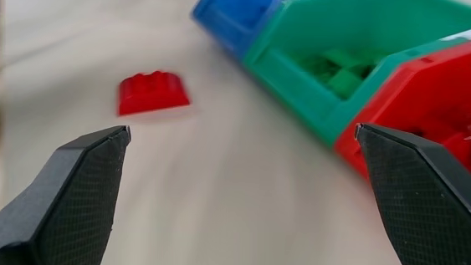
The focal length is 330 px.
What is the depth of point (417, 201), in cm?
7.2
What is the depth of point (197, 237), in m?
0.190
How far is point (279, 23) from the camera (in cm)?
28.1
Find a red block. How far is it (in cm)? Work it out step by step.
Location: (160, 90)
Edges: (119, 96), (182, 86)
Size in pixels = √((182 − 119)² + (96 − 86)²) = 64 px
Actual size ≈ 5.4 cm
Depth = focal length × actual size / size in pixels = 330 × 5.4 / 64 = 27.8 cm
